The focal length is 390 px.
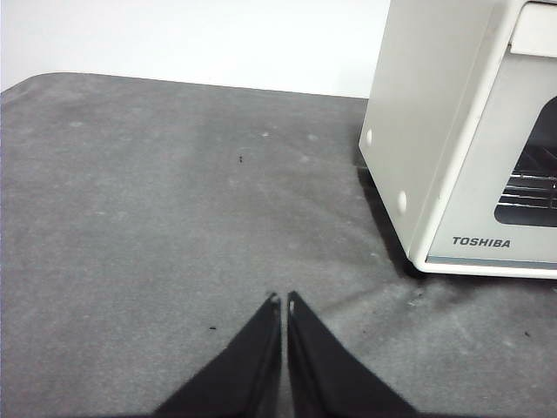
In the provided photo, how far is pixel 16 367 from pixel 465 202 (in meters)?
0.28

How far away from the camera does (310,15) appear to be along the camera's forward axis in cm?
63.3

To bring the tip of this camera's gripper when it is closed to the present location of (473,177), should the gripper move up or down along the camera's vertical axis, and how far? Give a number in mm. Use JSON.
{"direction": "up", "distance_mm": 49}

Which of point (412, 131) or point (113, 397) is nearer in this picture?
point (113, 397)

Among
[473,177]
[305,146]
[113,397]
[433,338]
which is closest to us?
[113,397]

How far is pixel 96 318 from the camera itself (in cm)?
25.7

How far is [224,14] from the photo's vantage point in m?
0.63

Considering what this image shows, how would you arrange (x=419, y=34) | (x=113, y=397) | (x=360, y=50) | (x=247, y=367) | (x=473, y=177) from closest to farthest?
1. (x=247, y=367)
2. (x=113, y=397)
3. (x=473, y=177)
4. (x=419, y=34)
5. (x=360, y=50)

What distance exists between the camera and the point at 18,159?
415 millimetres

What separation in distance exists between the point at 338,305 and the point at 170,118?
15.00 inches

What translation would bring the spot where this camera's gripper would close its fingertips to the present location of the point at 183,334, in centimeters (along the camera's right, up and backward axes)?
(-6.6, -5.0, -12.9)

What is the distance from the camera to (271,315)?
4.05 inches

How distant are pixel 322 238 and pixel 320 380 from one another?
278 millimetres

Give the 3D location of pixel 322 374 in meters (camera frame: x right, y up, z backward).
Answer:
(0.007, -0.031, -0.075)

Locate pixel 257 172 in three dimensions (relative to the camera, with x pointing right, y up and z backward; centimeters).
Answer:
(-3.1, 4.1, -44.2)

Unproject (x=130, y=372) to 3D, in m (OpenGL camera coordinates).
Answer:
(-0.089, -0.093, -0.228)

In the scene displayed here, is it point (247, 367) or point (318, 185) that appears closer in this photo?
point (247, 367)

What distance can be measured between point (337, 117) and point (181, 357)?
0.47m

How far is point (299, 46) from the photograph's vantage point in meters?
0.66

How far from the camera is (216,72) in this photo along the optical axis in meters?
0.68

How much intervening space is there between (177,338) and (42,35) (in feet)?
2.05

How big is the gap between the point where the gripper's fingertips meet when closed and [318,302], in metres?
0.17

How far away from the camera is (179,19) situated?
2.075 ft

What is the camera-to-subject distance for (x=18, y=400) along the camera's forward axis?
0.21m

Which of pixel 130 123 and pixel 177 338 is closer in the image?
pixel 177 338

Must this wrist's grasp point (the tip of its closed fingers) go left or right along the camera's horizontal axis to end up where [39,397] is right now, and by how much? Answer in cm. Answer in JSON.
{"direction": "left", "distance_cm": 13.1}

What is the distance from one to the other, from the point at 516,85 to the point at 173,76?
0.59 meters
